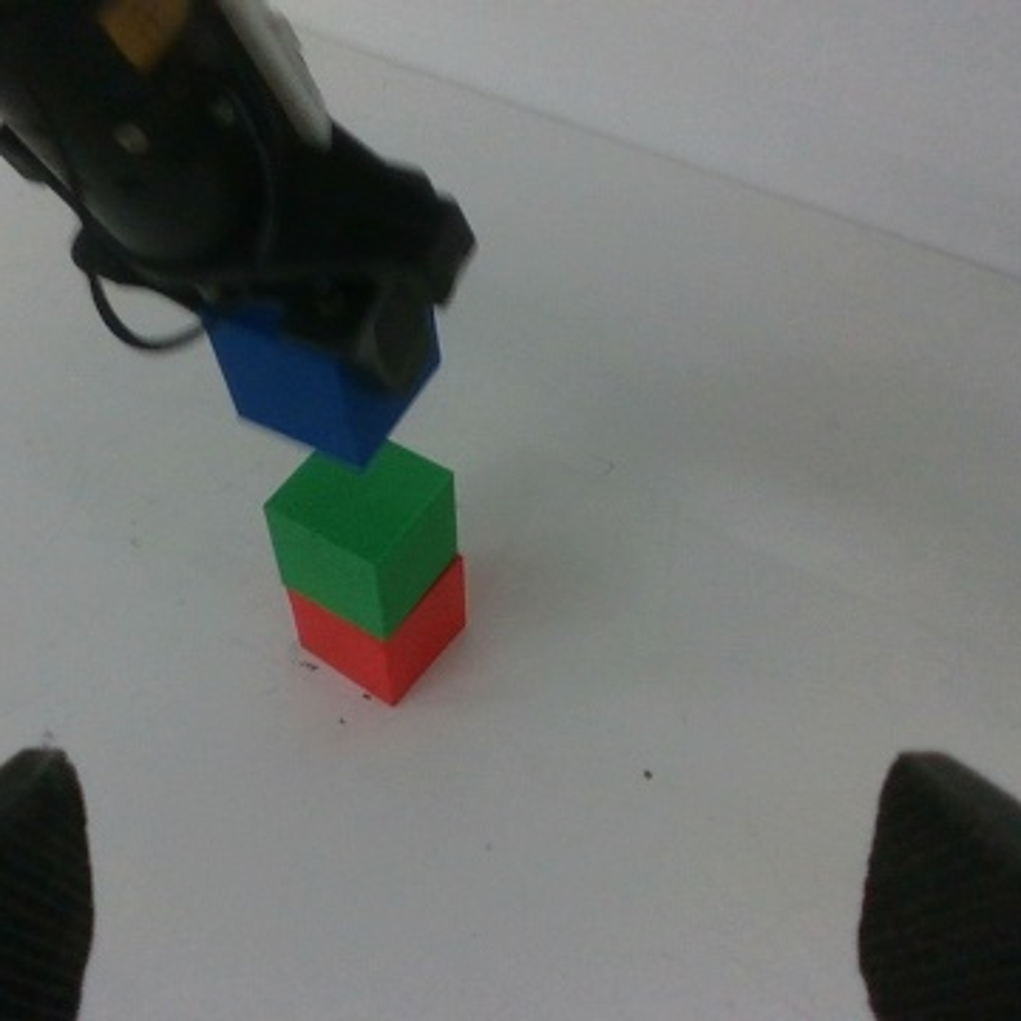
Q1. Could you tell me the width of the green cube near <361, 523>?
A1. 70 mm

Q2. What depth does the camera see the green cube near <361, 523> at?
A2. 456 mm

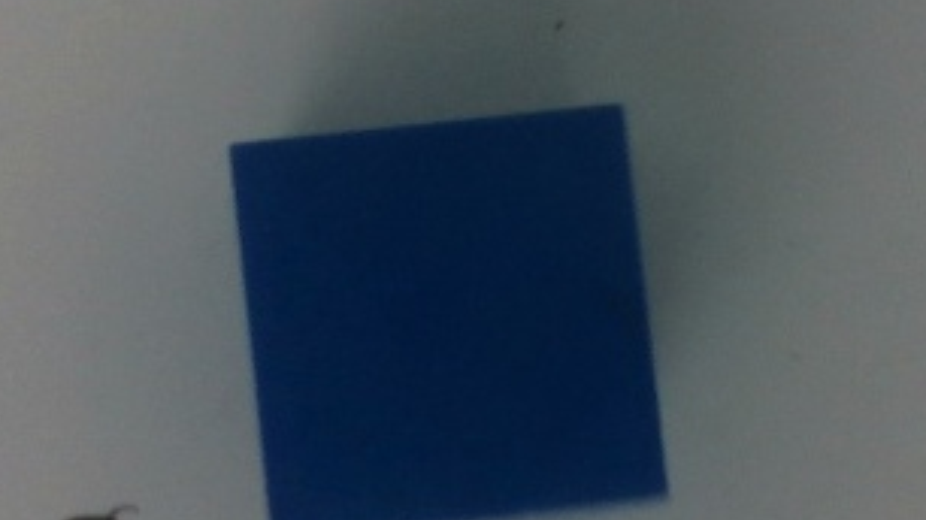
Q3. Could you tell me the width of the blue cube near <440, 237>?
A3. 51 mm

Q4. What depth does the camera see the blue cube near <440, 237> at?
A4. 174 mm

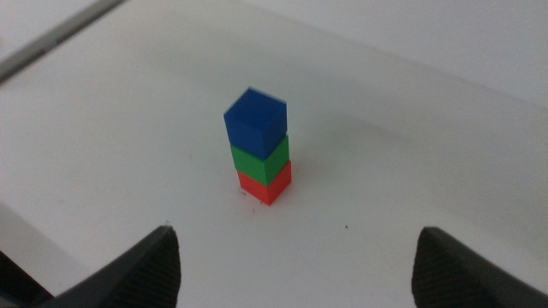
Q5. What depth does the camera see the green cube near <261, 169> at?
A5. 457 mm

